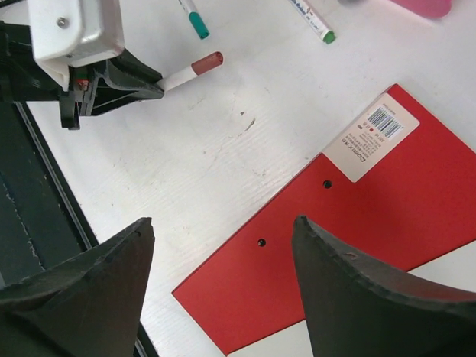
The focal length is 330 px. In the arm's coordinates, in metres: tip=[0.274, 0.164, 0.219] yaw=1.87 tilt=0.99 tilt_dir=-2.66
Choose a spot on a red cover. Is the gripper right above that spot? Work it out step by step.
Red cover: at (432, 199)
Where the gripper would land: (276, 218)
Gap right in the image ≈ 0.140 m
Gap up in the image ≈ 0.016 m
Image right, in the arm's axes = (cos(yaw), sin(yaw)) = (cos(1.87), sin(1.87)) = (-0.295, 0.956)
Image up, in the arm's axes = (-sin(yaw), cos(yaw)) = (-0.956, -0.295)
Move = gap right * image right + gap up * image up = 0.140 * (-0.295, 0.956) + 0.016 * (-0.956, -0.295) = (-0.057, 0.129) m
Target = tip + move = (0.274, 0.164) + (-0.057, 0.129) = (0.217, 0.293) m
Distance to move = sqrt((-0.057)^2 + 0.129^2) = 0.141 m
Lined up (within 0.02 m)? 0.141 >= 0.02, so no
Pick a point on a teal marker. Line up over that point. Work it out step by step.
Teal marker: at (194, 16)
Where the gripper would land: (276, 218)
Gap right in the image ≈ -0.091 m
Gap up in the image ≈ 0.233 m
Image right, in the arm's axes = (cos(yaw), sin(yaw)) = (cos(1.87), sin(1.87)) = (-0.295, 0.956)
Image up, in the arm's axes = (-sin(yaw), cos(yaw)) = (-0.956, -0.295)
Move = gap right * image right + gap up * image up = -0.091 * (-0.295, 0.956) + 0.233 * (-0.956, -0.295) = (-0.196, -0.156) m
Target = tip + move = (0.274, 0.164) + (-0.196, -0.156) = (0.078, 0.008) m
Distance to move = sqrt((-0.196)^2 + (-0.156)^2) = 0.251 m
Lined up to begin with (within 0.02 m)? 0.251 >= 0.02, so no
